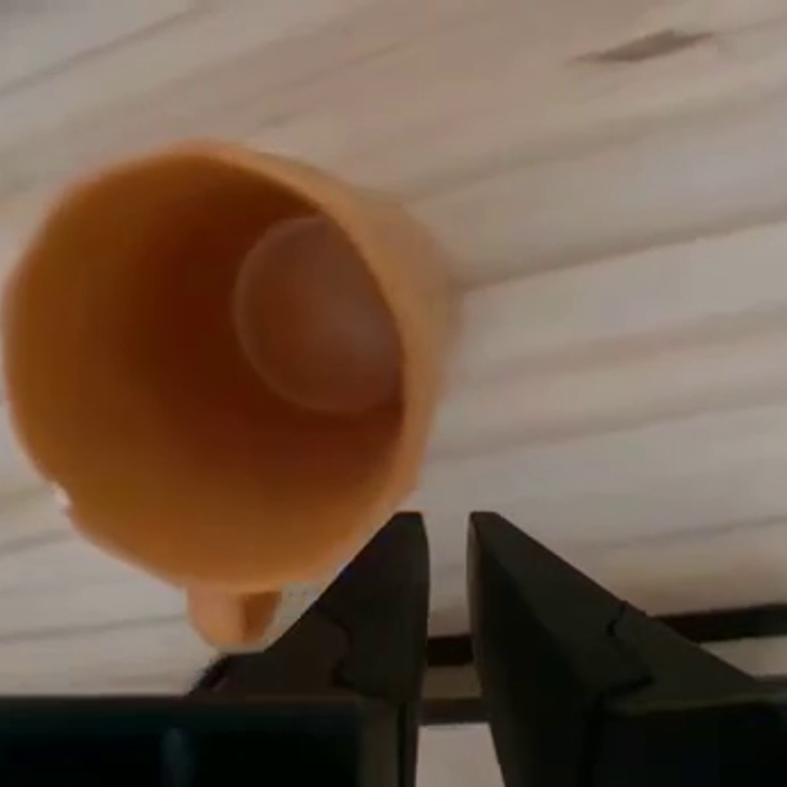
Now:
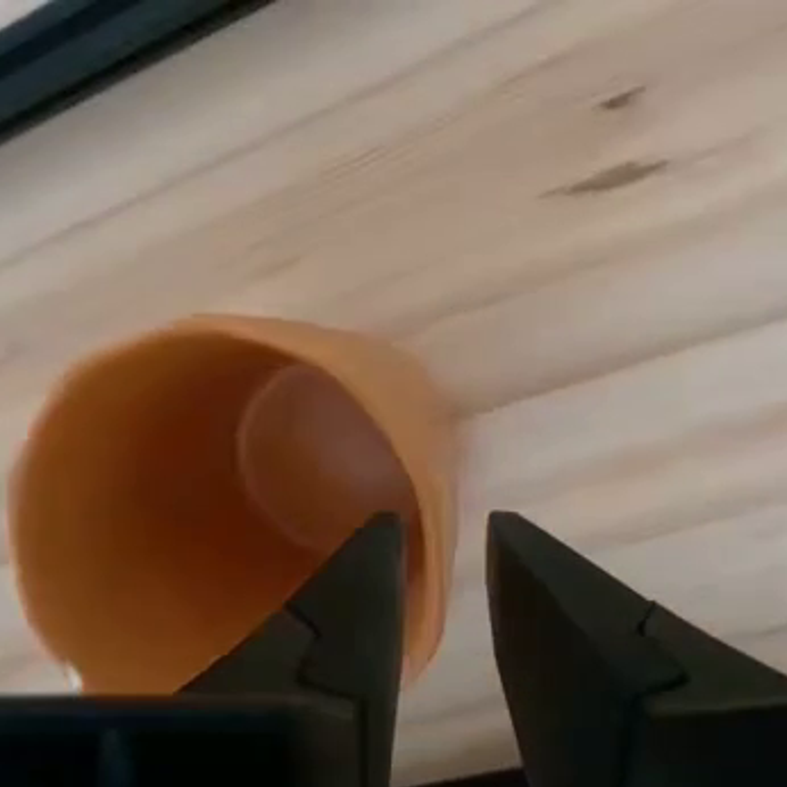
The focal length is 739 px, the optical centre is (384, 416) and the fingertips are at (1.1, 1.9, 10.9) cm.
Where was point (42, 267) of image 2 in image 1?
[47, 95]
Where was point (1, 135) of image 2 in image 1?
out of view
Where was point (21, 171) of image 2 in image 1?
out of view
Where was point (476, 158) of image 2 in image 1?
[508, 11]
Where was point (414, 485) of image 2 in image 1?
[408, 355]
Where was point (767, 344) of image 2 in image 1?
[780, 241]
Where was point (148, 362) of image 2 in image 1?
[151, 189]
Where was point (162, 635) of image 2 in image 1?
[157, 478]
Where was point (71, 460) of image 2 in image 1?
[68, 286]
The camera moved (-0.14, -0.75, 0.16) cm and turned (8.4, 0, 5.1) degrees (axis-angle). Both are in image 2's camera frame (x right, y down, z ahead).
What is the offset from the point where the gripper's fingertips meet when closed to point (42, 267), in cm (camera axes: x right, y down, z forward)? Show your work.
In image 1: (47, 95)
Lens distortion: small
With the camera's turn undone = (47, 95) rotated by (-8.4, 0, -5.1) degrees = (42, 246)
Disparity in y = 246 − 267 = -21 px
Pixels from centre = 246 − 416 = -170 px
Depth = (focal length × move down − pixels from centre × move ahead) ÷ disparity = (739 × (-0.75) − (-170) × 0.16) ÷ (-21) = (-554.25 − (-27.2)) ÷ (-21) = -527.05 ÷ (-21) = 25.1 cm
Right of the camera = (x − centre x) × depth ÷ focal length = (42 − 384) × 25.1 ÷ 739 = -11.6 cm
Down from the camera = (y − centre y) × depth ÷ focal length = (267 − 416) × 25.1 ÷ 739 = -5.1 cm
From the fingertips = (right, down, depth) − fingertips = (-11.6, -5.1, 25.1) − (1.1, 1.9, 10.9) = (-12.7, -7.0, 14.2) cm
Would the fingertips close on that exact spot? no
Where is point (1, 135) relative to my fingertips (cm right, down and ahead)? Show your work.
In image 1: out of view, so can't triangulate
Depth ≈ 23.7 cm
Right of the camera = (x − centre x) × depth ÷ focal length = (1 − 384) × 23.7 ÷ 739 = -12.3 cm
Down from the camera = (y − centre y) × depth ÷ focal length = (135 − 416) × 23.7 ÷ 739 = -9.0 cm
From the fingertips = (right, down, depth) − fingertips = (-12.3, -9.0, 23.7) − (1.1, 1.9, 10.9) = (-13.4, -10.9, 12.8) cm
Would the fingertips close on that exact spot? no
